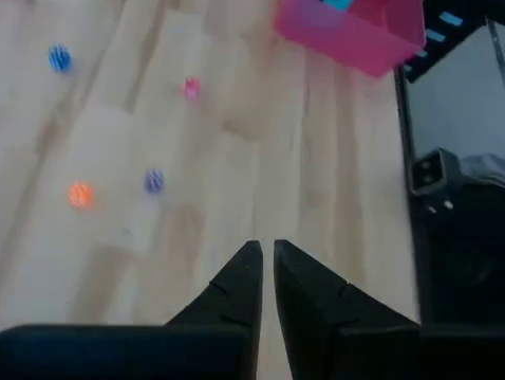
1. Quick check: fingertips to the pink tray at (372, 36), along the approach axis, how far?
~0.351 m
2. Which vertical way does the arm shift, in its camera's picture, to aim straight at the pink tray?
up
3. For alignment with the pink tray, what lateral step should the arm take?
0.150 m to the right
